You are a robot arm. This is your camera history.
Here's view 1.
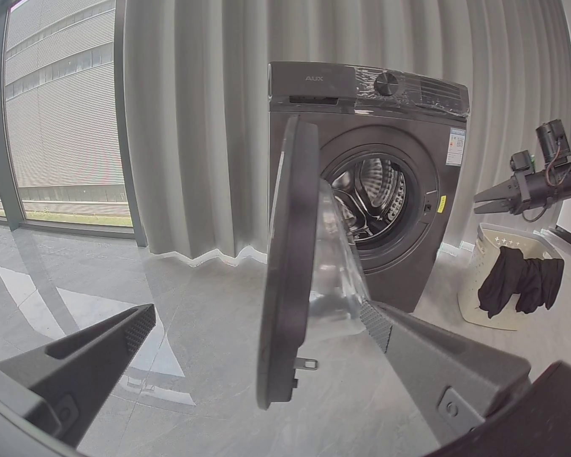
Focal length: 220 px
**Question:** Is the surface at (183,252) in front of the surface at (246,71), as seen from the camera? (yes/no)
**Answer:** no

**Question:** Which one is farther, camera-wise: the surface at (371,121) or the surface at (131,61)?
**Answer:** surface at (131,61)

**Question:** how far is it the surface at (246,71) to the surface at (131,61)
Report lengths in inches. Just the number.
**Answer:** 20.5

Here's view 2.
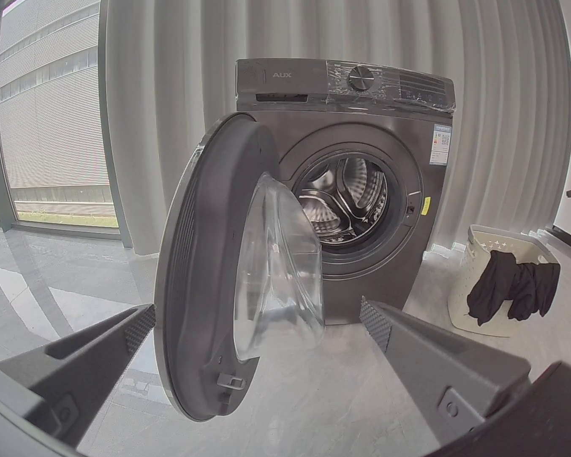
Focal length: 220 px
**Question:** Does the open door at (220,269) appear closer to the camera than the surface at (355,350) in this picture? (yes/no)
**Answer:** yes

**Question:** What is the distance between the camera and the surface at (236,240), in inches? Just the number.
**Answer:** 7.6

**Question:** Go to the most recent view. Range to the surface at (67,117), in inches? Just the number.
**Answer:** 33.4

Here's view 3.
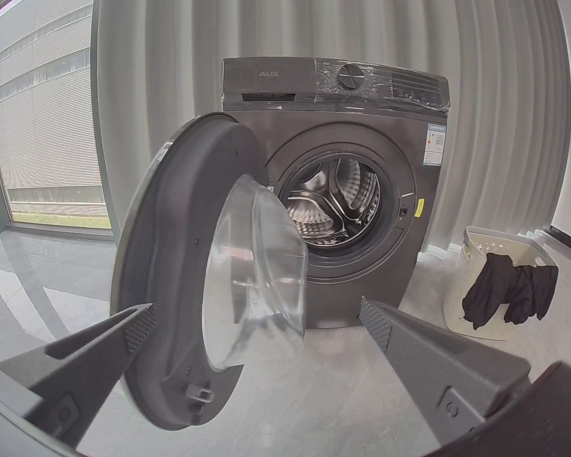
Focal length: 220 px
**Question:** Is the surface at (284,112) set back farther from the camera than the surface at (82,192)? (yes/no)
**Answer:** no

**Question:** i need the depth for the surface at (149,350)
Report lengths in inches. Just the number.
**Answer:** 5.1

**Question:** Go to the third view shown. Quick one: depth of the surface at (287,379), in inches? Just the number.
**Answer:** 23.8

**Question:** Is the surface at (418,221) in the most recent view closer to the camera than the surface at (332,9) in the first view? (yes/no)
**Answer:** yes

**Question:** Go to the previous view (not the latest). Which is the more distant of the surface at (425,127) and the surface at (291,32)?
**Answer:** surface at (291,32)

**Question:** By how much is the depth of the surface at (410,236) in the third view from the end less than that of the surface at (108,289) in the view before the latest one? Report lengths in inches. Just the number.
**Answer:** 5.8

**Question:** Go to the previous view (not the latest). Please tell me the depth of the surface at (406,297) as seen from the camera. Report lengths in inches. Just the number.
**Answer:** 29.6

